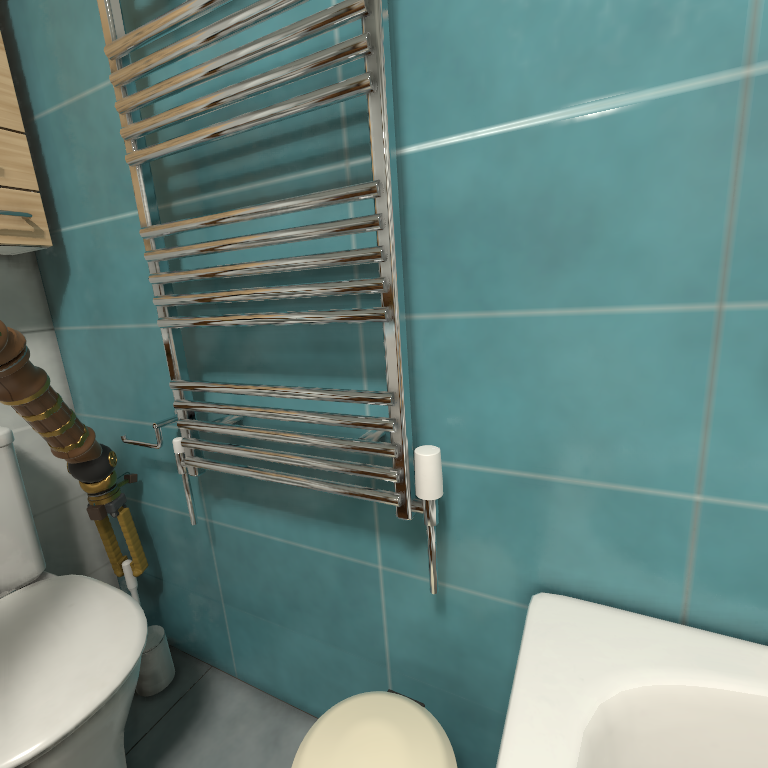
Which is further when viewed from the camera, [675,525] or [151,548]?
[151,548]

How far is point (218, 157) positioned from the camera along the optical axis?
0.770 metres

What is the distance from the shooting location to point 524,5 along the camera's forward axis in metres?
0.509

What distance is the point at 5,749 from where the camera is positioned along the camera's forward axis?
0.581 metres

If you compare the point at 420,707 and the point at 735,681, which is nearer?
the point at 735,681

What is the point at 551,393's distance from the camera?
1.983 feet

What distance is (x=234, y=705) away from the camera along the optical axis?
1094mm

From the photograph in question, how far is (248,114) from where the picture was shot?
60.5 centimetres

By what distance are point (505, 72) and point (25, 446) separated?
1.397 meters

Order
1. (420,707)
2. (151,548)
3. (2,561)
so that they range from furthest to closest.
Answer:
(151,548) → (2,561) → (420,707)

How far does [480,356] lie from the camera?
63.8 cm

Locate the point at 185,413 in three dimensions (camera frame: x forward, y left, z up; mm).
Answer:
(856, 413, -61)

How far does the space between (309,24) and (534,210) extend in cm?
37.9

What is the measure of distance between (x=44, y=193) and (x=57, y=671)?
3.502 ft

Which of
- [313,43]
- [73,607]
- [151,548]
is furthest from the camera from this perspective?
[151,548]

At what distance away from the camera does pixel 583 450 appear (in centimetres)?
60.3

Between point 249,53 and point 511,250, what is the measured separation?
463 millimetres

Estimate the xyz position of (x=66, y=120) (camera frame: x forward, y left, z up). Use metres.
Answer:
(0.934, 0.721, 0.598)

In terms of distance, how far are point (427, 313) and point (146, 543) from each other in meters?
1.119

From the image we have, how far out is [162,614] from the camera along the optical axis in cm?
127.7

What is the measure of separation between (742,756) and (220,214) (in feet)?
3.406

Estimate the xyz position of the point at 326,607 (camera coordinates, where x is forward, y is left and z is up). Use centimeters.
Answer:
(93.3, 13.0, -50.7)
